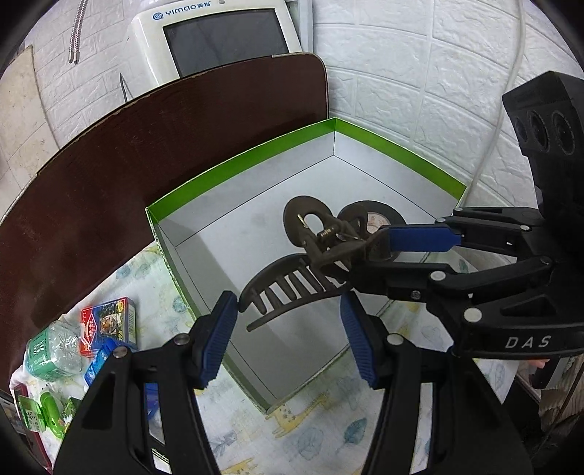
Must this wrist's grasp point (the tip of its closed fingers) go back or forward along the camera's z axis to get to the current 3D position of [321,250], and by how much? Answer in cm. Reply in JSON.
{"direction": "back", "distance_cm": 3.0}

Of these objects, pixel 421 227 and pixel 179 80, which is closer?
pixel 421 227

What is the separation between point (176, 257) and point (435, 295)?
22.2 centimetres

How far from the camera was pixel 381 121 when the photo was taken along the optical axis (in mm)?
272

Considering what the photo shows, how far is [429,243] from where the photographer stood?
0.414 ft

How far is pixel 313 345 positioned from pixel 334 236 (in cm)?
11.2

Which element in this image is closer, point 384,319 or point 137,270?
point 384,319

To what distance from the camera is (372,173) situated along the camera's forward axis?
0.984 feet

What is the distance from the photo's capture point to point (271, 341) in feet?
0.579

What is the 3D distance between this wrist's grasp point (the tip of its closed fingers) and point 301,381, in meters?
0.083

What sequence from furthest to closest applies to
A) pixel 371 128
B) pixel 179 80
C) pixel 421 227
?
pixel 371 128, pixel 179 80, pixel 421 227

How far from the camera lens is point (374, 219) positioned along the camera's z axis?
0.229 meters

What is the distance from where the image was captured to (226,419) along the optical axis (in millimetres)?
133

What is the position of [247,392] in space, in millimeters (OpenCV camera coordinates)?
(-24, 81, 96)

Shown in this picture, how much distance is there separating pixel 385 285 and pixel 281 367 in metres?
0.117

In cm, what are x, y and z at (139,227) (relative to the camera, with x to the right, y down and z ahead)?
(-16.9, -1.3, 20.4)

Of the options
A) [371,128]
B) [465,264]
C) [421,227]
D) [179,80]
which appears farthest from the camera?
[371,128]

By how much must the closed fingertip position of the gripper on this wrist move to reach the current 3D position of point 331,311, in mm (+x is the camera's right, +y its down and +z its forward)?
(35, 30, 60)

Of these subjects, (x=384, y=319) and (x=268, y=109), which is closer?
(x=384, y=319)

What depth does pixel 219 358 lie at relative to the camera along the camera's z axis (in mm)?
80

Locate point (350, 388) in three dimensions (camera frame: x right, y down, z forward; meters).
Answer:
(0.046, 0.120, 0.146)

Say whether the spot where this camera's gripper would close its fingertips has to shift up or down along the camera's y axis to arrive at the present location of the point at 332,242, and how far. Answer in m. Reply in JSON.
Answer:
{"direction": "up", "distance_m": 0.033}

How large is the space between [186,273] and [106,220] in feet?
0.354

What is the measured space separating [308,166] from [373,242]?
23.1cm

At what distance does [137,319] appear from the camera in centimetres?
18.7

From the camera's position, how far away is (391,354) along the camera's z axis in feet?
0.223

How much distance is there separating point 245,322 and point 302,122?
262mm
